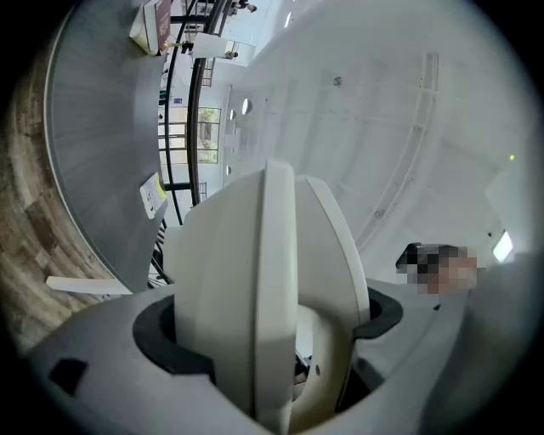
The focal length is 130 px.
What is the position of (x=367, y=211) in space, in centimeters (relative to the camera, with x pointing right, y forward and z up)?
(180.1, 213.3, 8.6)

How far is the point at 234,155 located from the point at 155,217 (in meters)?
7.348

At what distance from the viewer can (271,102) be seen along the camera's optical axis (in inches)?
153.46

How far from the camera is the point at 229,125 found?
5.497 m

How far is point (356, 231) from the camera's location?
2364mm

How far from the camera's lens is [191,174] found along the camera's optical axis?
97.7cm

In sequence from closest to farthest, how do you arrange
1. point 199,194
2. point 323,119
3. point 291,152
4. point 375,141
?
point 199,194 → point 375,141 → point 323,119 → point 291,152

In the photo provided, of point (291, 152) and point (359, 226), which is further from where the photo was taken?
point (291, 152)

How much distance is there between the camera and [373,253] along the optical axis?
1952 mm

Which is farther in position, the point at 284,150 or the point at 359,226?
the point at 284,150

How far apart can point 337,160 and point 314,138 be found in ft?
3.351

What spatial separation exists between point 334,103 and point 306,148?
1.393 m

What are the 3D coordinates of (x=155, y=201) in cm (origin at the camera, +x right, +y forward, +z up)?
(-72.4, 63.3, 9.1)

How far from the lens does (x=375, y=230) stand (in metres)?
1.902

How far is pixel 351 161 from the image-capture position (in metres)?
2.306

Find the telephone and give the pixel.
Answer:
(263, 289)

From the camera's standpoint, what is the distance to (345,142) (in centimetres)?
231.1

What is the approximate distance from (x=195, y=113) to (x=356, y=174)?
273.9 cm
